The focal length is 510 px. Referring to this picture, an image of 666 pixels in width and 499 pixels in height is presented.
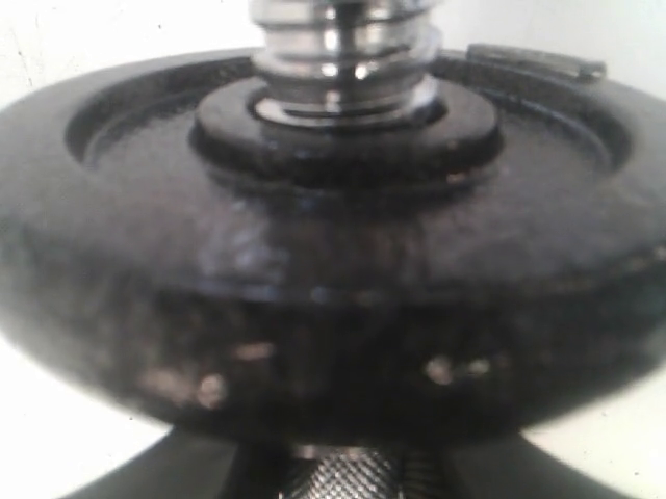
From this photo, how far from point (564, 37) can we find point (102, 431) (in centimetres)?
21.9

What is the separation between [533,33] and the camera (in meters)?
0.16

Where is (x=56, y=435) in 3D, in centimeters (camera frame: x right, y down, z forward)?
(-10.9, 8.3, 20.6)

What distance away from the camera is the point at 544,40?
0.529 ft

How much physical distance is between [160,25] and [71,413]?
152 millimetres

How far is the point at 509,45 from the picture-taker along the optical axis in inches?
6.37

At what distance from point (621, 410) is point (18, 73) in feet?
0.77

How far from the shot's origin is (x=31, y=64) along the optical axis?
0.600 ft

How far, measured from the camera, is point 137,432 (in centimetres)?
20.3

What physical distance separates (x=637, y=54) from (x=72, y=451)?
24.9 centimetres

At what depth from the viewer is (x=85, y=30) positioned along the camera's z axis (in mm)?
178

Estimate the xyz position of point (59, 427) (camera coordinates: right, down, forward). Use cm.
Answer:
(-10.8, 8.0, 20.6)

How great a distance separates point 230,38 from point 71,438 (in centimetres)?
16.6

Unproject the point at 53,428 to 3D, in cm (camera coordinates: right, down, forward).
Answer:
(-11.0, 8.1, 20.6)

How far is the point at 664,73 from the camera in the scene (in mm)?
159

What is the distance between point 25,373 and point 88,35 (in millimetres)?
133

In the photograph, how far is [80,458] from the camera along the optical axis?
20.8cm

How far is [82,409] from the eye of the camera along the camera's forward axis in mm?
203
